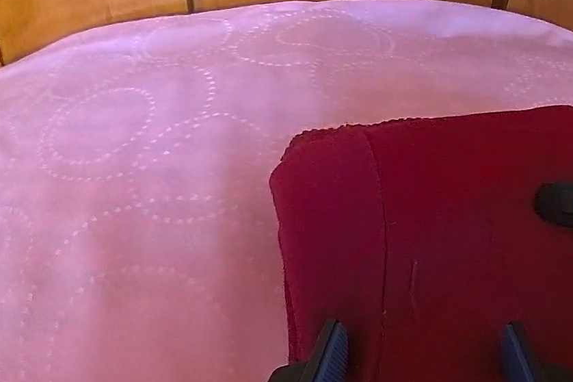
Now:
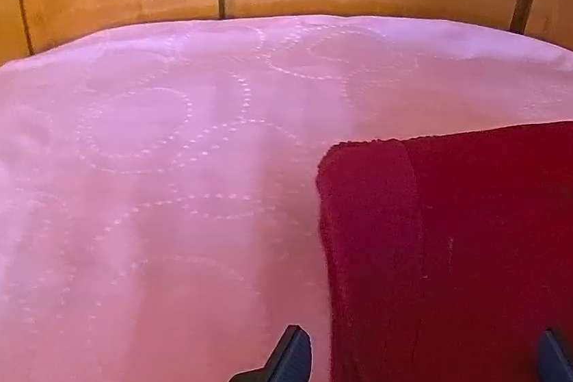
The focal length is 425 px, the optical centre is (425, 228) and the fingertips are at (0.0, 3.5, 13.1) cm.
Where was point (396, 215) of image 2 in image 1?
[358, 207]
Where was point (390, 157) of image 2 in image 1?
[354, 145]
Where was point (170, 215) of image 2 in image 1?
[129, 223]
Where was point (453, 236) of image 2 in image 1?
[426, 227]
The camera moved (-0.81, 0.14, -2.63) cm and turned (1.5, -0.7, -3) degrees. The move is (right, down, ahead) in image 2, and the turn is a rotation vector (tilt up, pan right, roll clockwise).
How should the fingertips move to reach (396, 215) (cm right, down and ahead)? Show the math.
Match in image 1: (358, 207)
Lens distortion: small
Corrected for the turn = (358, 207) rotated by (-1.5, 0.7, 3) degrees = (364, 215)
Disparity in x = 364 - 396 = -32 px
Pixels from centre = 364 - 425 = -61 px
Depth = (focal length · move right - pixels from centre · move ahead) / disparity = (425 · (-0.81) - (-61) · (-2.63)) / (-32) = (-344.25 - 160.43) / (-32) = -504.68 / (-32) = 15.8 cm
Right of the camera = (x - centre x) · depth / focal length = (396 - 425) · 15.8 / 425 = -1.1 cm
Down from the camera = (y - centre y) · depth / focal length = (215 - 228) · 15.8 / 425 = -0.5 cm
From the fingertips = (right, down, depth) - fingertips = (-1.1, -0.5, 15.8) - (0.0, 3.5, 13.1) = (-1.1, -4.0, 2.7) cm
If I closed now, would that point be between the fingertips? no
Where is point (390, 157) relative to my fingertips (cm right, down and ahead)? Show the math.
Match in image 1: (354, 145)
Lens distortion: small
Corrected for the turn = (354, 145) rotated by (-1.5, 0.7, 3) degrees = (364, 153)
Disparity in x = 364 - 390 = -26 px
Pixels from centre = 364 - 425 = -61 px
Depth = (focal length · move right - pixels from centre · move ahead) / disparity = (425 · (-0.81) - (-61) · (-2.63)) / (-26) = (-344.25 - 160.43) / (-26) = -504.68 / (-26) = 19.4 cm
Right of the camera = (x - centre x) · depth / focal length = (390 - 425) · 19.4 / 425 = -1.6 cm
Down from the camera = (y - centre y) · depth / focal length = (157 - 228) · 19.4 / 425 = -3.2 cm
From the fingertips = (right, down, depth) - fingertips = (-1.6, -3.2, 19.4) - (0.0, 3.5, 13.1) = (-1.6, -6.7, 6.3) cm
If I closed now, would that point be between the fingertips? no
